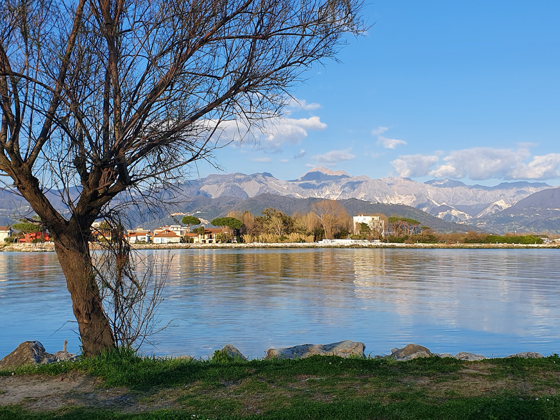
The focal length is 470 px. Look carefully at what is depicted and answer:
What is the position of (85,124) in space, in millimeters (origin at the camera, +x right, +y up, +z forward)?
(-2678, 1184, 6481)

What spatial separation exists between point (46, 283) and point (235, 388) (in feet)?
79.9

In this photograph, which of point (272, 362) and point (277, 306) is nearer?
point (272, 362)

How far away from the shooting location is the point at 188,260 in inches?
2005

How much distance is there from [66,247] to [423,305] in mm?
14339

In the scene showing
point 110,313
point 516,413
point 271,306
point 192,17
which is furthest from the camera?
point 271,306

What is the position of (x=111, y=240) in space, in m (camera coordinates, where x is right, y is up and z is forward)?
(-2.75, -0.50, 7.69)

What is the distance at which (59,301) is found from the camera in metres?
19.5

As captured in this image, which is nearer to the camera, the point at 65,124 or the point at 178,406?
the point at 178,406

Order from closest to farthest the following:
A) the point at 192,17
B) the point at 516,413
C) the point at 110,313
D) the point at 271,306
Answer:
the point at 516,413 → the point at 192,17 → the point at 110,313 → the point at 271,306

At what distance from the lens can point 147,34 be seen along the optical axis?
6512 millimetres

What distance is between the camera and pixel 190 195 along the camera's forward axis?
311 inches

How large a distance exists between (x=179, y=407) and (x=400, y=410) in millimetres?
2379

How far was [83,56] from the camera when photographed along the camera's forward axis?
671 centimetres

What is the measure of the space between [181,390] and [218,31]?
487 cm

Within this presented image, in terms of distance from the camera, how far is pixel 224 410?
503 cm

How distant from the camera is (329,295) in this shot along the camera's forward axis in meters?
20.8

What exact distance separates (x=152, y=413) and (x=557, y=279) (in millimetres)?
29612

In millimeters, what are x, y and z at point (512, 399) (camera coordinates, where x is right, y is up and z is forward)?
(2546, -2076, 5170)

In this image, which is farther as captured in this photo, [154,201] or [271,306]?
[271,306]

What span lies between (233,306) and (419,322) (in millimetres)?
6765

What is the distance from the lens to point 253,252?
2794 inches

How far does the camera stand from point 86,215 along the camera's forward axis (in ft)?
23.5
